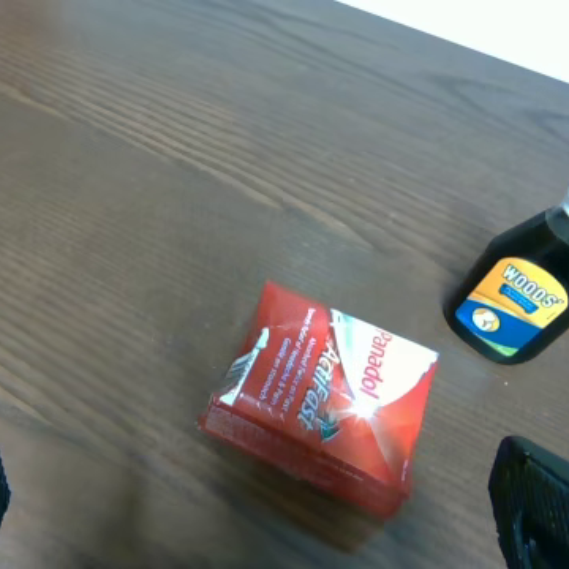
**Question:** Would a small move of the gripper to the camera's left take it farther from the dark bottle at 528,290?
**Answer:** yes

**Question:** To get the dark bottle at 528,290 out of the picture by the shortest sideways route, do I slide it right or left?
**Answer:** right

